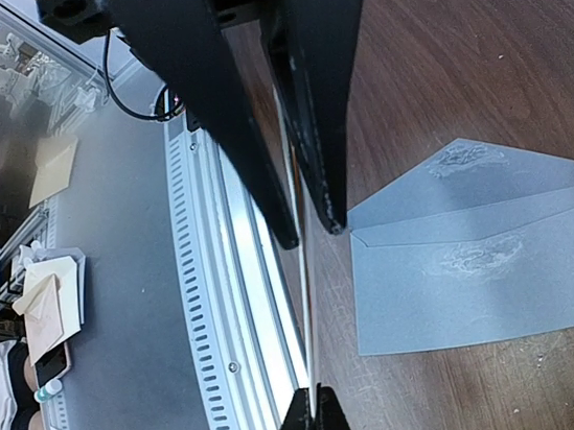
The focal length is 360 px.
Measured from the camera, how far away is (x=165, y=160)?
0.47 m

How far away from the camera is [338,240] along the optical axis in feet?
1.03

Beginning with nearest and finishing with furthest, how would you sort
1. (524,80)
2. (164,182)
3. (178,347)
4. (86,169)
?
(524,80) → (178,347) → (164,182) → (86,169)

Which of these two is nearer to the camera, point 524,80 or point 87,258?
point 524,80

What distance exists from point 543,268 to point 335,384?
0.20m

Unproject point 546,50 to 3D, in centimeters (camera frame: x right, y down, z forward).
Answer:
(25.5, -16.6, 26.0)

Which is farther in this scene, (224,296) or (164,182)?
(164,182)

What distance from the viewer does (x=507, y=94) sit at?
272 millimetres

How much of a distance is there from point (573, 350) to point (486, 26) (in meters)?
0.33

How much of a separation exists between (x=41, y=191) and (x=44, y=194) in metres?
0.03

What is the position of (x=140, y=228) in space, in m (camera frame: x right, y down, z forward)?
(-0.200, 0.018, 0.457)

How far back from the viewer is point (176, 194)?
43.7cm

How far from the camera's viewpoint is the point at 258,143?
7.5cm

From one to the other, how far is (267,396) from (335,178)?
0.925 feet

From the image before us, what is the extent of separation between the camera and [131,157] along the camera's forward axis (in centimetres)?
52.1

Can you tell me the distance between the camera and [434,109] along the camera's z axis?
30.6cm

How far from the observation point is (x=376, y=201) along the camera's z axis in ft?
1.01

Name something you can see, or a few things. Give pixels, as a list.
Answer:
- sheet (304, 323)
